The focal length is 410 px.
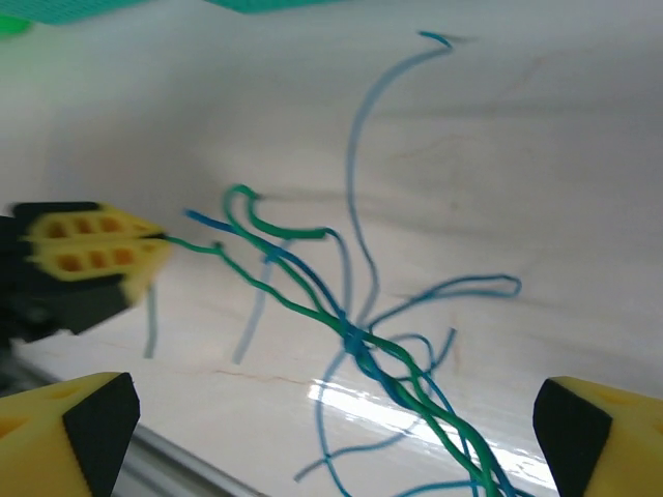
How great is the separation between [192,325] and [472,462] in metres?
0.21

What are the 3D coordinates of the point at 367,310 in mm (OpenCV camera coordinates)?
(21, 35, 229)

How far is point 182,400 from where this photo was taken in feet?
0.99

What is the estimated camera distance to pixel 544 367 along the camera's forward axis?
0.18m

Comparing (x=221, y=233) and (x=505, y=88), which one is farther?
(x=221, y=233)

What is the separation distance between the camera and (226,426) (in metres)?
0.28

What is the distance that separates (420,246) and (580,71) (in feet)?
0.35

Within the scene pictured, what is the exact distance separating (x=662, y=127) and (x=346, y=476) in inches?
9.00

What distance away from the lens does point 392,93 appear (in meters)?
0.23

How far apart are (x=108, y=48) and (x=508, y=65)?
0.36 m

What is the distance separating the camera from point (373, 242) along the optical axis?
22.9 centimetres

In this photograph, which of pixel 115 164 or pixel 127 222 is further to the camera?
pixel 115 164

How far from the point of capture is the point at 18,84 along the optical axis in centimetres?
47.4

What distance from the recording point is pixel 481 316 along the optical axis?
0.20 m

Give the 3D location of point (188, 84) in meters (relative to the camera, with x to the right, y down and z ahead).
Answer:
(-0.111, -0.129, 0.318)

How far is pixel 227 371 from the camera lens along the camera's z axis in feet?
0.92

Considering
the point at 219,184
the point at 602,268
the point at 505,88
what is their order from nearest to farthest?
the point at 602,268 < the point at 505,88 < the point at 219,184

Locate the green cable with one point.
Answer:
(264,285)
